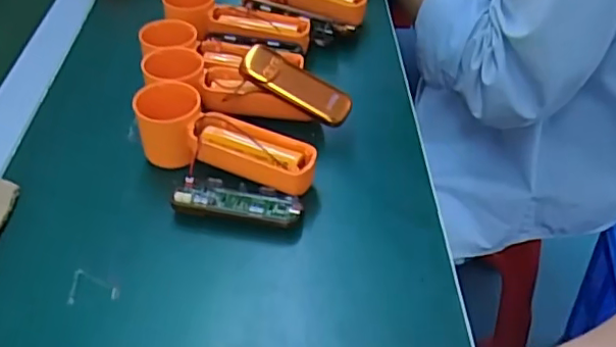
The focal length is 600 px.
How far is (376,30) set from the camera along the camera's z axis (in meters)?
0.524

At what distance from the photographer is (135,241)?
37.1 centimetres

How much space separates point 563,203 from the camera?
70.0cm

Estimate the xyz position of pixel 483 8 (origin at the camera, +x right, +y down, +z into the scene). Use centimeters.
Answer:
(17.0, -15.9, 57.7)

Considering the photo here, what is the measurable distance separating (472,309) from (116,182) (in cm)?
65.2

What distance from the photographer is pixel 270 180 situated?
15.02 inches

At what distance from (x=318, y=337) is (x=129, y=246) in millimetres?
135

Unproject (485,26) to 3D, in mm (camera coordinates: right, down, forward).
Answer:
(170, -141, 571)

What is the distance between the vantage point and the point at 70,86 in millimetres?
508

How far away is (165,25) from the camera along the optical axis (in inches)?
18.51

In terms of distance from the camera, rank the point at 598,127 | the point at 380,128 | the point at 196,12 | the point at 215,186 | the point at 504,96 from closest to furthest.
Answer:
the point at 215,186, the point at 380,128, the point at 196,12, the point at 504,96, the point at 598,127

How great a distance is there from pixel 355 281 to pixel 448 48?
1.072 ft

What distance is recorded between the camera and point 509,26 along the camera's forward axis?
53.2 cm

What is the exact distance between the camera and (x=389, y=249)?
35.6cm

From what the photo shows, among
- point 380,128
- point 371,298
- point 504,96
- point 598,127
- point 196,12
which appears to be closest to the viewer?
point 371,298

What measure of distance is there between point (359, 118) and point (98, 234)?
0.204 metres

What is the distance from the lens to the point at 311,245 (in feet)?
1.185

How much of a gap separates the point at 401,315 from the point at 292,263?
72mm

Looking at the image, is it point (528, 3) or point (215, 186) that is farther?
point (528, 3)

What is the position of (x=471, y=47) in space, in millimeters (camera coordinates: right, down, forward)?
(159, -122, 579)

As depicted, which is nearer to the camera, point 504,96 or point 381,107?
point 381,107

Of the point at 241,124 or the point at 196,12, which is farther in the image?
the point at 196,12

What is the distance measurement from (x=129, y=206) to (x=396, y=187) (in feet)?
0.587
